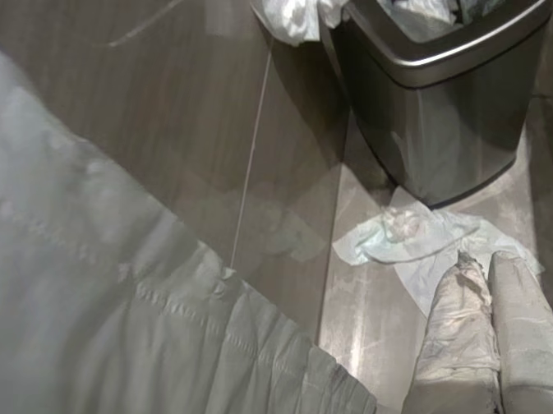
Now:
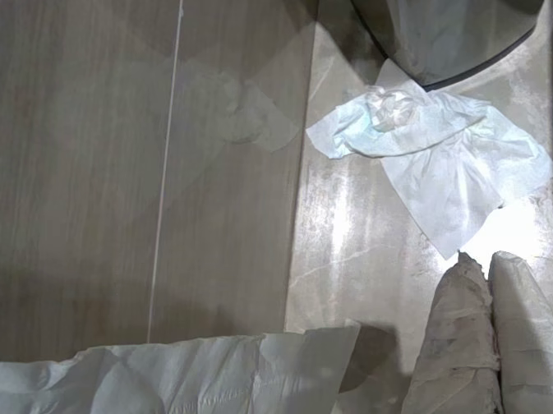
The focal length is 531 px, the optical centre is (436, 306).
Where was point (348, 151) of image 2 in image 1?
[367, 259]
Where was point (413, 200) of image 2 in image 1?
[421, 297]
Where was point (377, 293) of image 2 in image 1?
[391, 377]
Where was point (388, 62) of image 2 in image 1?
[399, 189]
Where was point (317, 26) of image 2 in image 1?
[343, 166]
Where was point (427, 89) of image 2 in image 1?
[431, 208]
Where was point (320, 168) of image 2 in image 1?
[343, 274]
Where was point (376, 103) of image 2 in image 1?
[390, 220]
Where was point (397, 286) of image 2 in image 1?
[409, 370]
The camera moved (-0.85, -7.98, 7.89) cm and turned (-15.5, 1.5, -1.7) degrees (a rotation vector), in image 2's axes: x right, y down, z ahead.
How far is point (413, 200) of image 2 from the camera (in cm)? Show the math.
Same point in image 1: (421, 297)
Lens distortion: small
Corrected for the turn = (421, 297) rotated by (15.5, -1.5, 1.7) degrees = (409, 148)
Shift in y = 148 - 200 = -52 px
Pixels from centre = 148 - 306 = -158 px
Depth = (focal length · move down - pixels from centre · move ahead) / shift = (531 · (-7.98) - (-158) · 7.89) / (-52) = (-4237.38 - (-1246.62)) / (-52) = -2990.76 / (-52) = 57.5 cm
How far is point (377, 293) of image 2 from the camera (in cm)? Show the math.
Same point in image 1: (391, 377)
Lens distortion: small
Corrected for the turn = (391, 377) rotated by (15.5, -1.5, 1.7) degrees = (377, 231)
Shift in y = 231 - 293 = -62 px
Pixels from centre = 231 - 306 = -75 px
Depth = (focal length · move down - pixels from centre · move ahead) / shift = (531 · (-7.98) - (-75) · 7.89) / (-62) = (-4237.38 - (-591.75)) / (-62) = -3645.63 / (-62) = 58.8 cm
